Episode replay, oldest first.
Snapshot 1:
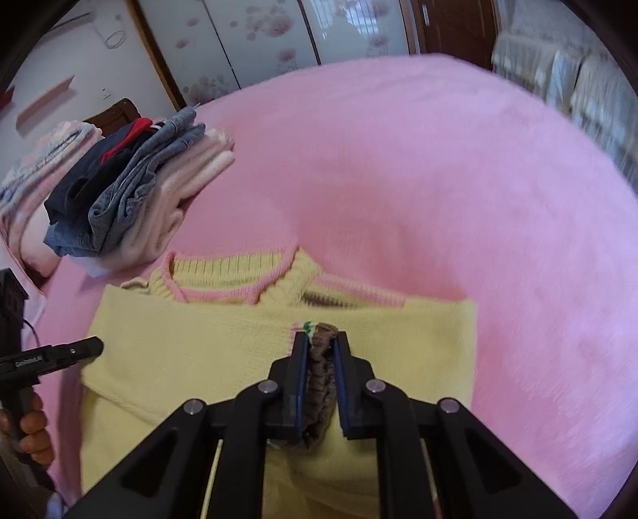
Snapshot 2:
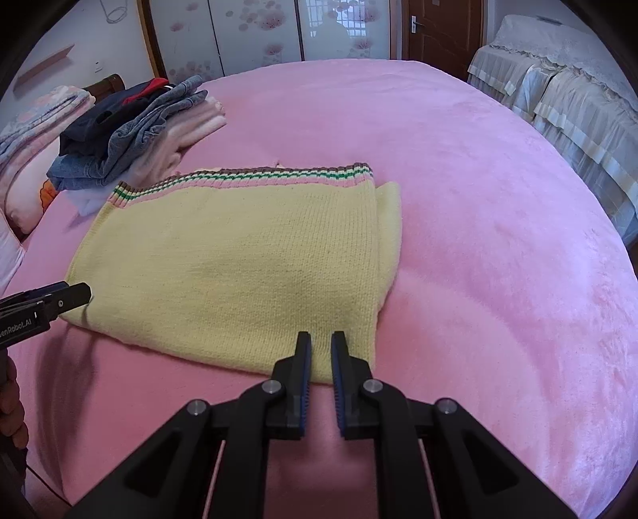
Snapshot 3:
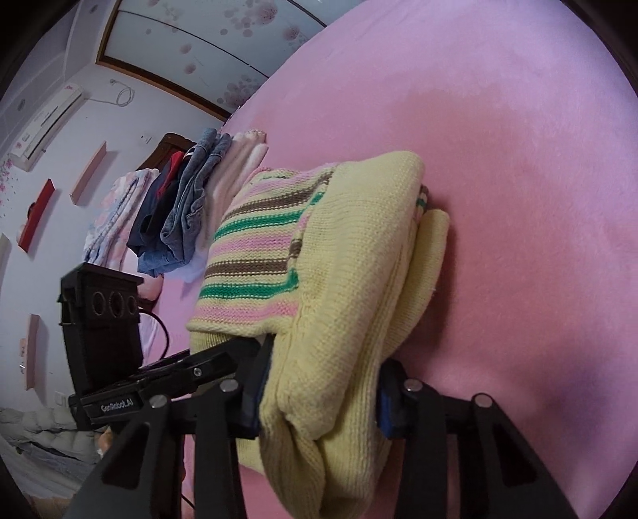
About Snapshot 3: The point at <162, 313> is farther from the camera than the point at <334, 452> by 60.3 centimeters.
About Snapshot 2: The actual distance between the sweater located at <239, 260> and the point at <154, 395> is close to 10.7 centimeters.
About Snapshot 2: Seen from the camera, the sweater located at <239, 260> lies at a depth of 14.8 centimeters.
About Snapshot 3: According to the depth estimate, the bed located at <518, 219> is 8.0 centimeters from the camera.
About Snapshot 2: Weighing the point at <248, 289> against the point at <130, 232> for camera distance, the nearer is the point at <248, 289>.
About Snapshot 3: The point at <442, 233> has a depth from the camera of 9.7 centimeters.
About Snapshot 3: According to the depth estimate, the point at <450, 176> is 11.3 centimeters from the camera.
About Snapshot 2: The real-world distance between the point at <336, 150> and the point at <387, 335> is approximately 21.4 centimeters.
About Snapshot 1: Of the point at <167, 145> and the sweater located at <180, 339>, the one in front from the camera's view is the sweater located at <180, 339>.
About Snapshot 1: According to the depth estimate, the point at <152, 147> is 22.3 centimeters from the camera.
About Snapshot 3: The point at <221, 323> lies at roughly 11.7 centimeters from the camera.
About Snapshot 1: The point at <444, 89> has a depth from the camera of 35.4 centimeters.
